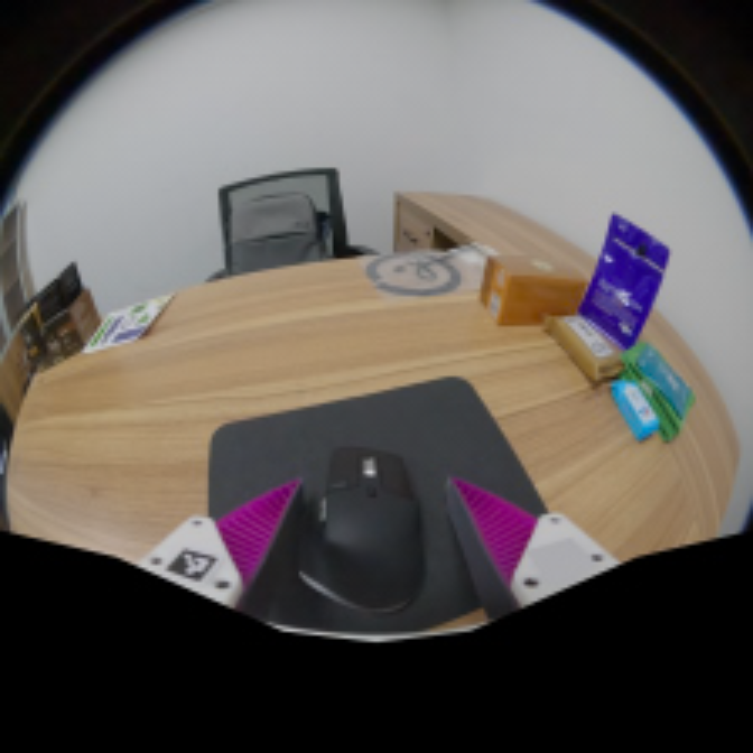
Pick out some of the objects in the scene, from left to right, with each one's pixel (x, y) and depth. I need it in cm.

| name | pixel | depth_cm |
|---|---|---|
| black office chair | [287, 216] | 77.1 |
| black computer mouse | [361, 542] | 14.8 |
| wooden cabinet | [411, 230] | 104.5 |
| black mouse pad | [442, 431] | 24.6 |
| small brown box | [519, 290] | 33.3 |
| brown cardboard box | [600, 358] | 27.7 |

